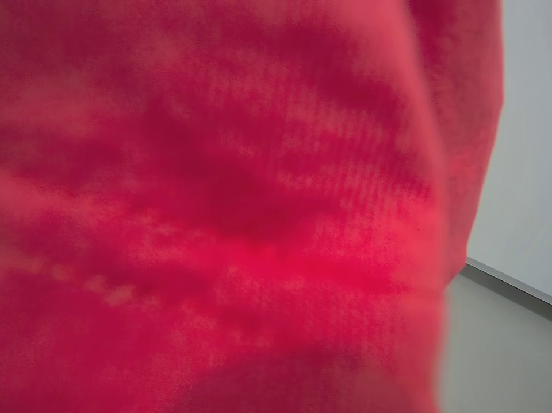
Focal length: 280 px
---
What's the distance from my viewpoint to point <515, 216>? approximately 469 mm
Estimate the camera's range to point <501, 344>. approximately 504 mm
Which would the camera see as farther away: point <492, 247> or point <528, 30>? point <492, 247>
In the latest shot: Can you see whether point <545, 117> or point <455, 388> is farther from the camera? point <455, 388>
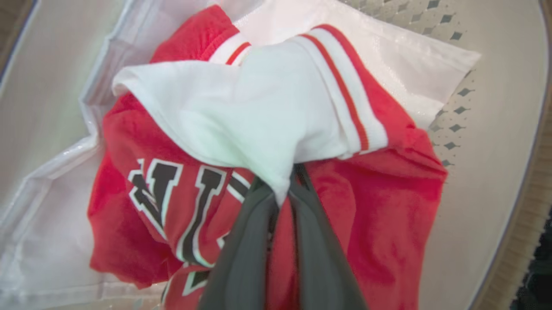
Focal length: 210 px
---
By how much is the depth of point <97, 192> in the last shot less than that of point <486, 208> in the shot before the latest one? 389 mm
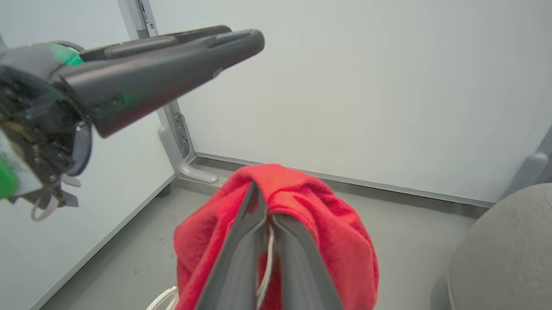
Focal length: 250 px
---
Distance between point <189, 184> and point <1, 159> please approximately 825 mm
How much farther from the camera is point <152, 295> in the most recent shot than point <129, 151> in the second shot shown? 439 mm
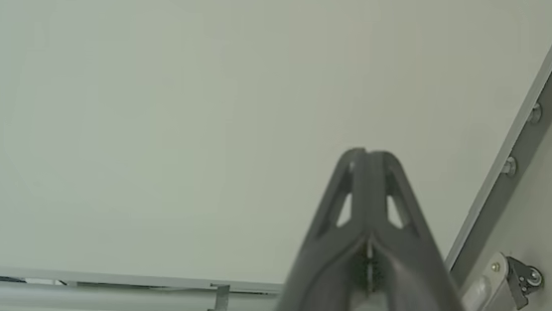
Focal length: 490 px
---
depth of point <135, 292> approximately 828 mm
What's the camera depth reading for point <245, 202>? approximately 789 mm
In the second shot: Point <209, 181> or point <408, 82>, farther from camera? point <408, 82>
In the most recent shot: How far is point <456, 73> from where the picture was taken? approximately 647 mm
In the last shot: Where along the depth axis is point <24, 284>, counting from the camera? approximately 816 mm
